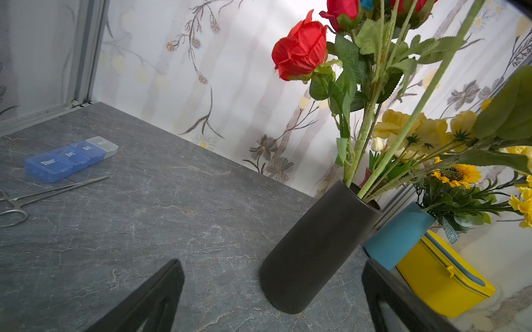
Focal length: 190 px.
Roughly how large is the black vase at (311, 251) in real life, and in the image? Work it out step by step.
Actual span ~ 20.2 cm
Endpoints: (269, 301), (358, 198)
Apparent span = sqrt((358 - 269)**2 + (301 - 198)**2) = 136 px
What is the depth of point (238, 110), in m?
0.577
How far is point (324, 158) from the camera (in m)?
0.714
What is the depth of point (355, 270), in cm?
49.7
